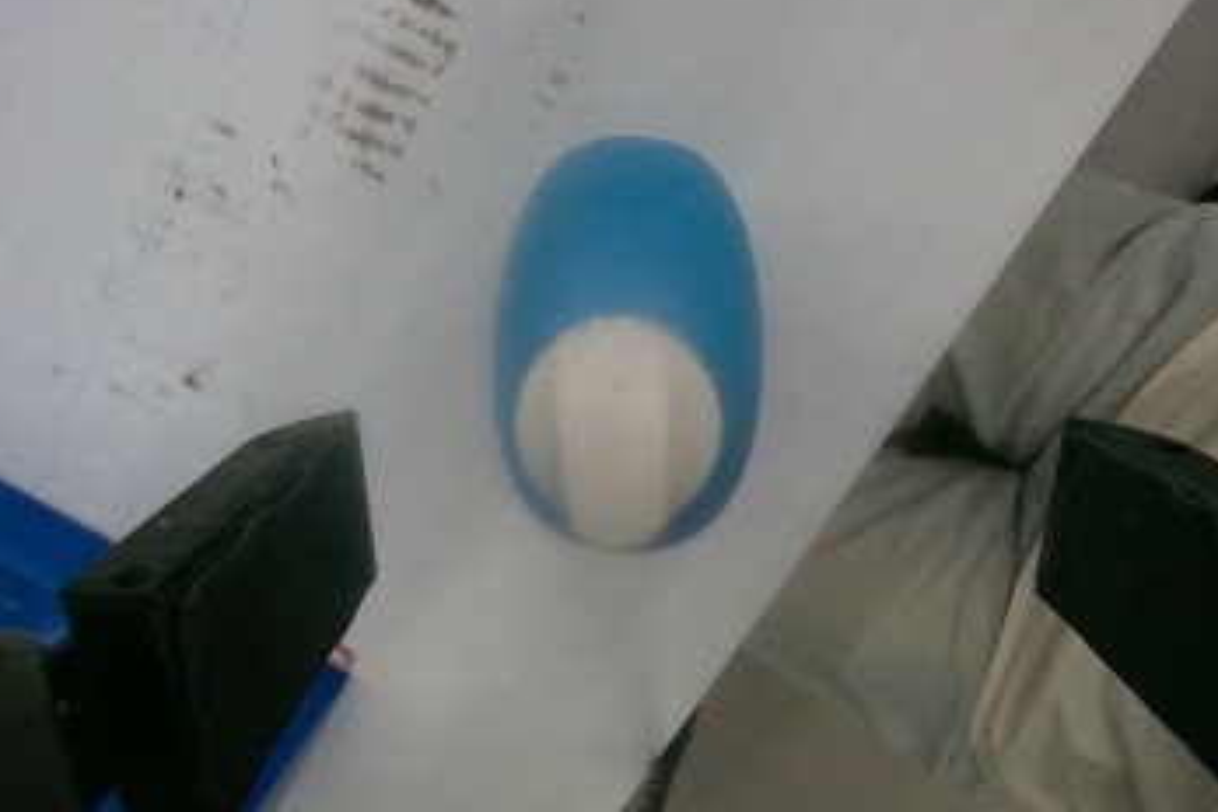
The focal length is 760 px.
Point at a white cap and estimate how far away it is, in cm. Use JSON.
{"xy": [617, 425], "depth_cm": 11.2}
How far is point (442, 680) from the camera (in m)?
0.340
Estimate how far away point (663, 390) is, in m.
0.115
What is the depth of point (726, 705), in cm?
104.6
